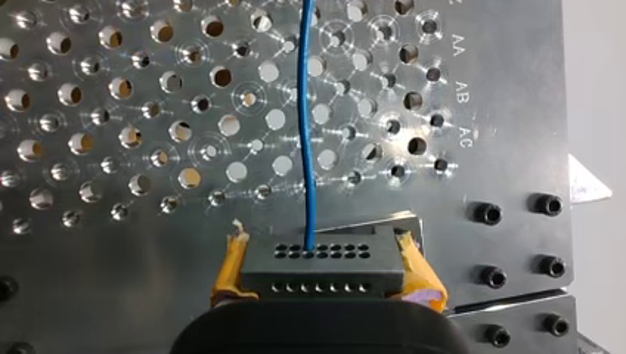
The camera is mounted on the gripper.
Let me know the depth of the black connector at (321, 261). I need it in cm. Approximately 11.3 centimeters
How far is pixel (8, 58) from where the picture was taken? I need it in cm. Approximately 17.5 centimeters
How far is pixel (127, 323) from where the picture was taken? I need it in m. Approximately 0.194 meters
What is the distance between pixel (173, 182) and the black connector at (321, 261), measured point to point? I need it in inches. Approximately 3.9 inches
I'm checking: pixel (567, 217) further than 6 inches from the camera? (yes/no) Yes
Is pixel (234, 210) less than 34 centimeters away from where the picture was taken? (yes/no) Yes
